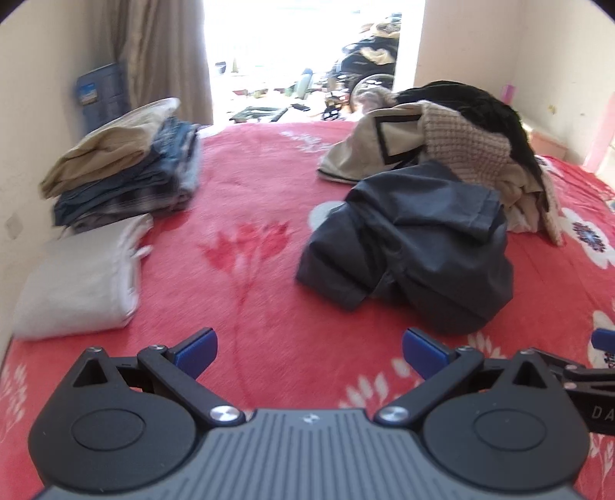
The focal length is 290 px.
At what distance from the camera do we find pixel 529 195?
403 millimetres

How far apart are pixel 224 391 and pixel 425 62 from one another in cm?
188.6

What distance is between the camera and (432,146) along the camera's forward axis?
0.43m

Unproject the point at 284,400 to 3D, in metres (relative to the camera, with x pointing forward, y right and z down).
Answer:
(0.236, -0.023, 0.126)

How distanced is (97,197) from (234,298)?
0.973ft

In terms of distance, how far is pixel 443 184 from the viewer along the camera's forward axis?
336mm

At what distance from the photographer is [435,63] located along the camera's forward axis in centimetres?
131.7

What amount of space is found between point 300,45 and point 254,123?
2.54 metres

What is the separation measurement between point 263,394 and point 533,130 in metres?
1.55

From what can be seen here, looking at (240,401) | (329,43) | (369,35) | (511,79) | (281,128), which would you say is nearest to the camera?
(240,401)

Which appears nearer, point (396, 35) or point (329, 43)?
point (396, 35)

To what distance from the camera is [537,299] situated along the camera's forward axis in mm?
325

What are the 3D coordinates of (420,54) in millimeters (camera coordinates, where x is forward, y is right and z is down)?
(1285, 668, -1242)

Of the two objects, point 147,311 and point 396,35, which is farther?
point 396,35

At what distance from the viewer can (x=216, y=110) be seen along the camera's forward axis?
1.54m

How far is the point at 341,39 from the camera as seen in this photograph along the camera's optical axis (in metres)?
2.33

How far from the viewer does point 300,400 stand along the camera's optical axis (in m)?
0.24

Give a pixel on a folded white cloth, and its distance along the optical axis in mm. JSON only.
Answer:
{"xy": [77, 285], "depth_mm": 258}
